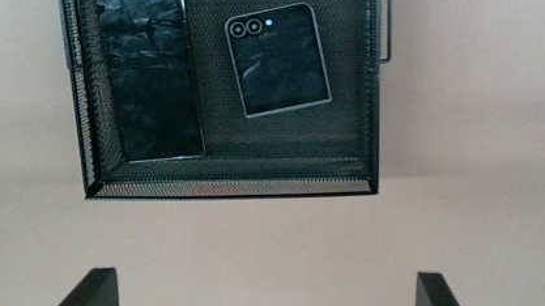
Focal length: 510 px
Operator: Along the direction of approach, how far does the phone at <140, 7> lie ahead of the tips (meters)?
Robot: Approx. 0.275 m.
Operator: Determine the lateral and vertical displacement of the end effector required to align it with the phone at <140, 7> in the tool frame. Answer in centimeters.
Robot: The sideways and vertical offset from the gripper's axis to the phone at <140, 7> is 12.5 cm to the left and 10.7 cm up.
